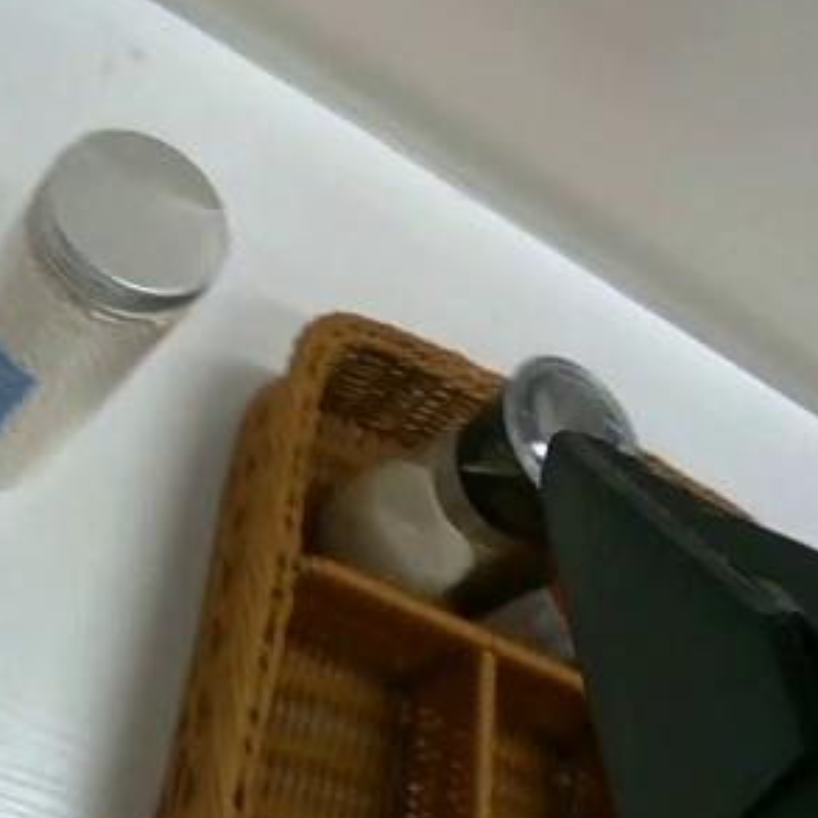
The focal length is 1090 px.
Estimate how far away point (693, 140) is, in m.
0.641
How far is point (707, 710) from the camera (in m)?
0.093
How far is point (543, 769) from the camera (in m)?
0.473
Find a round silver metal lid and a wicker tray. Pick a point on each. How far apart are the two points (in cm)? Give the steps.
Round silver metal lid: at (127, 221), depth ≈ 31.1 cm
Wicker tray: at (386, 816), depth ≈ 42.1 cm
Gap in the image plane ≈ 23.6 cm
Depth gap = 42.1 - 31.1 = 11.0 cm
Distance = √(gap in the image plane² + depth gap²) = √(23.6² + 11.0²) = 26.0 cm
